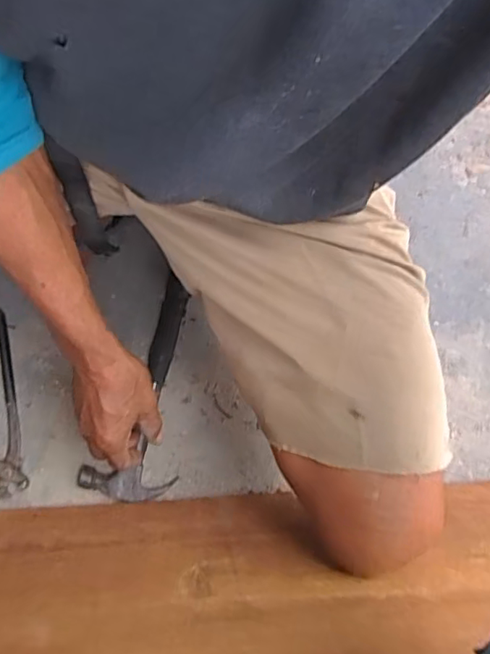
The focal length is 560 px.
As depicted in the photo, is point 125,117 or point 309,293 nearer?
point 125,117

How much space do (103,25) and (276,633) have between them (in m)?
0.405

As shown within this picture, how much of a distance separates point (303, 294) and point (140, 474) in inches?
13.28

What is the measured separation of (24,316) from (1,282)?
0.054m

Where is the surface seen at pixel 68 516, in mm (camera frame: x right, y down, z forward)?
(-201, 214, 619)

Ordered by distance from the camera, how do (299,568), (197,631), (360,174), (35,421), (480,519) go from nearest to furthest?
(360,174) → (197,631) → (299,568) → (480,519) → (35,421)

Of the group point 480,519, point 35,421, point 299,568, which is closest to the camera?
point 299,568

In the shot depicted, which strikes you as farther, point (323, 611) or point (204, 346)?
point (204, 346)

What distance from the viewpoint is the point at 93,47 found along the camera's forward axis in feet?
0.826

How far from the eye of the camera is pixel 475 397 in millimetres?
746

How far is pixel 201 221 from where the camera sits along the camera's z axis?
0.451 meters

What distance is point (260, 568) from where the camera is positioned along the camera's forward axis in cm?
49.7

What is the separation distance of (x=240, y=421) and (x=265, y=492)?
0.294 ft

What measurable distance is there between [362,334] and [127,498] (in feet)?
1.188

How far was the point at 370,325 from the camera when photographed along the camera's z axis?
43.2cm

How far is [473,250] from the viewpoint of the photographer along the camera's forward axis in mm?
806

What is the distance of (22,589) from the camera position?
0.457 m

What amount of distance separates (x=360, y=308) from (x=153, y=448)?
35.2cm

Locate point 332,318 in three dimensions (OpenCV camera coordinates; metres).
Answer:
(0.065, -0.007, 0.434)

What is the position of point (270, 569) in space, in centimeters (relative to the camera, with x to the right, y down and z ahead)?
(2.0, 21.0, 49.4)

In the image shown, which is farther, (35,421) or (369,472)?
(35,421)

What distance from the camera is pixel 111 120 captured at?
318 millimetres

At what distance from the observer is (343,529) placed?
1.515 feet
